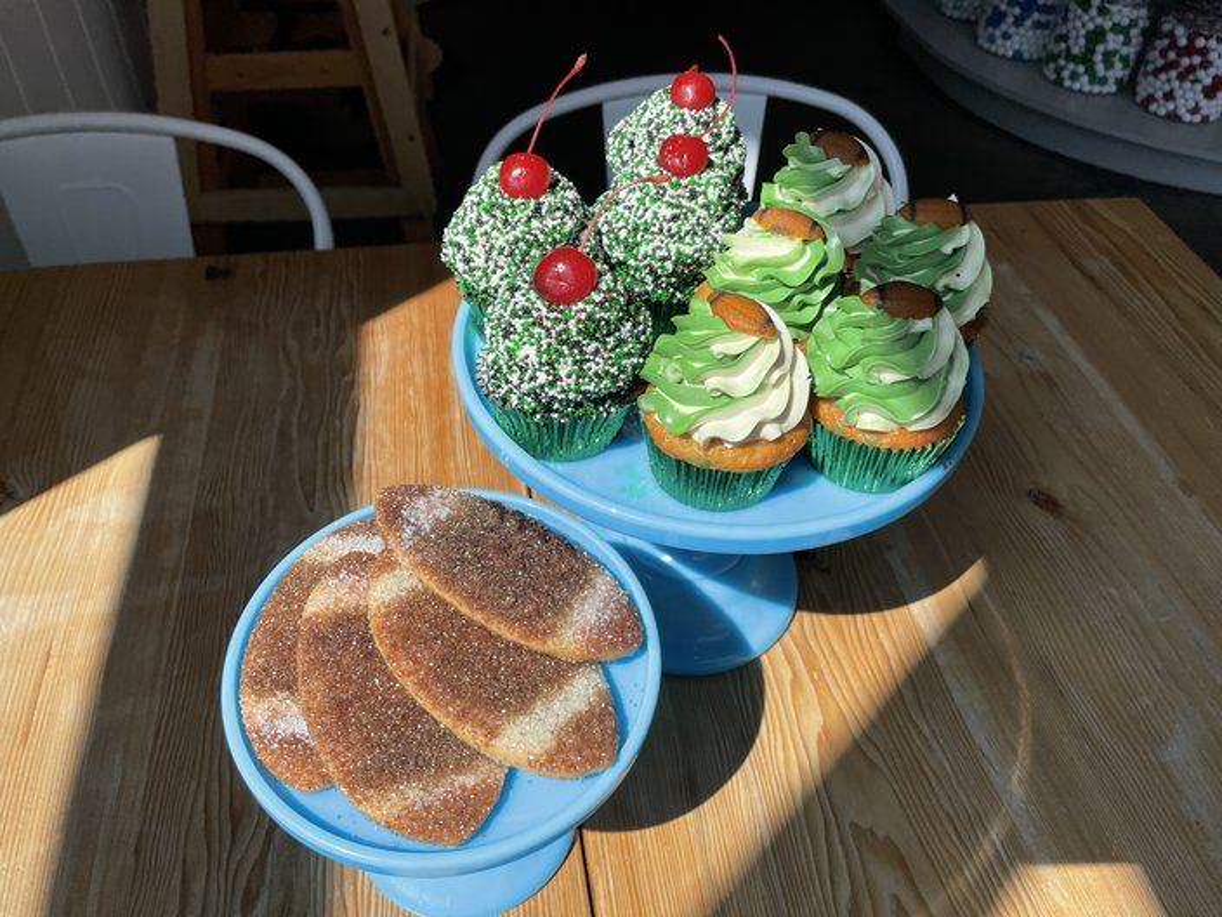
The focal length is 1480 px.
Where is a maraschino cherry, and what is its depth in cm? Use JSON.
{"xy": [530, 164], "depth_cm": 67.7}
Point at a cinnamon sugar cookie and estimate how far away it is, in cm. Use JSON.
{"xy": [384, 721], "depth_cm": 56.2}
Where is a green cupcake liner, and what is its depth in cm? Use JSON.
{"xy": [710, 481], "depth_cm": 65.0}
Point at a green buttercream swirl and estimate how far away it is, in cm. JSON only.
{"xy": [724, 381], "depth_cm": 63.8}
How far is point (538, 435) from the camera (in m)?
0.67
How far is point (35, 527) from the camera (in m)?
0.77
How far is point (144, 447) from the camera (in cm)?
81.4
